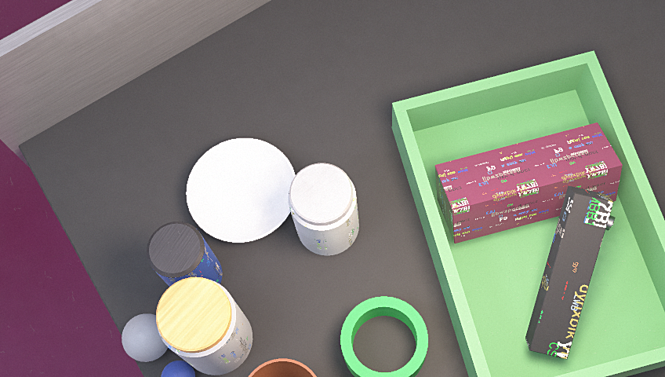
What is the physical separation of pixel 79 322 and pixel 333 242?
2.994 feet

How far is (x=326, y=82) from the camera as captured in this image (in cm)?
118.4

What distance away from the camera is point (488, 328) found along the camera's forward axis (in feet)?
3.45

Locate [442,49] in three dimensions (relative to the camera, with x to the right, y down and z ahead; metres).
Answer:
(0.149, -0.187, 1.190)

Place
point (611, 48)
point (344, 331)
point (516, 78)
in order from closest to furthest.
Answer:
point (344, 331) < point (516, 78) < point (611, 48)

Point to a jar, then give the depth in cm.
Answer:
[204,326], 92.5 cm

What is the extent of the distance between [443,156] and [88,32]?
1.537 ft

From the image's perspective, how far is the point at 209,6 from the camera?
3.822 ft

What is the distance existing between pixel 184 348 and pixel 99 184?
1.074ft

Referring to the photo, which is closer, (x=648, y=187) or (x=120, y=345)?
(x=648, y=187)

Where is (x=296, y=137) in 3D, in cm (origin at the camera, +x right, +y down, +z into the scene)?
(-4.7, -6.7, 115.8)

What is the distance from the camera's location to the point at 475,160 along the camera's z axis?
3.452 feet

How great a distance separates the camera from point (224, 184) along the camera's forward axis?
1.14 metres

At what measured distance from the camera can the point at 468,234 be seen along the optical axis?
1.06 meters

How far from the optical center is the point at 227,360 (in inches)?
39.30

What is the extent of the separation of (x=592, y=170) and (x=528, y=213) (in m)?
0.09

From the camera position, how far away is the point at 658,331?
40.88 inches

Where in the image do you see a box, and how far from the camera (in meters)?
[568, 272], 0.980 meters

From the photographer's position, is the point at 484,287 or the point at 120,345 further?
the point at 120,345
